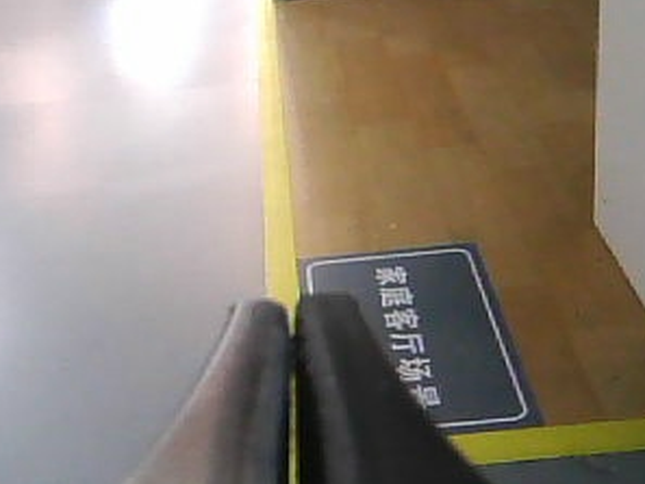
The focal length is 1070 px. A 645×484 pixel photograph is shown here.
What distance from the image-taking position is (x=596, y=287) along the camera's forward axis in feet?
5.522

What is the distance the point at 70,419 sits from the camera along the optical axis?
1.548 m

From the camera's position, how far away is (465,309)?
167.3 cm

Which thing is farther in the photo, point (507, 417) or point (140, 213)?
point (140, 213)

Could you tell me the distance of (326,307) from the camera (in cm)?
11.3

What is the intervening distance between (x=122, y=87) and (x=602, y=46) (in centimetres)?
126.3

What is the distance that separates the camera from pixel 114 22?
2886 millimetres

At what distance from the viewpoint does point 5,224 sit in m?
2.020

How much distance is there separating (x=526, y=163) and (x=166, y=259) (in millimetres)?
699

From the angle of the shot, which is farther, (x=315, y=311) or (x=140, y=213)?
(x=140, y=213)

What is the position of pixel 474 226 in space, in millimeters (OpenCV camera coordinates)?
(261, -27, 1865)

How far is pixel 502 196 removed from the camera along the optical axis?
193.9 centimetres

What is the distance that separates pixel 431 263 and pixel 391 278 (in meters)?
0.075

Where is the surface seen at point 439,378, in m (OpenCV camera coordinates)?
(0.163, 0.189, 1.545)

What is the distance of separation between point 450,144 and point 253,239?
0.485 meters

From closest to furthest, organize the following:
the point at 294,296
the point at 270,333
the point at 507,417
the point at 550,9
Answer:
the point at 270,333 → the point at 507,417 → the point at 294,296 → the point at 550,9

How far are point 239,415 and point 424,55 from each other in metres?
2.478

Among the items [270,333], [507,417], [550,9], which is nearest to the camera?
[270,333]

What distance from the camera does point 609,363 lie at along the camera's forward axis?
153.7 cm

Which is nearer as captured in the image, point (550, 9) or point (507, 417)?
point (507, 417)

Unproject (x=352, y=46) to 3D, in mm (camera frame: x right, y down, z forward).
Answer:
(76, -479, 2600)

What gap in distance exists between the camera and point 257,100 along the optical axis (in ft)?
7.787

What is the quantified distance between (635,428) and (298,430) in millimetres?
1392
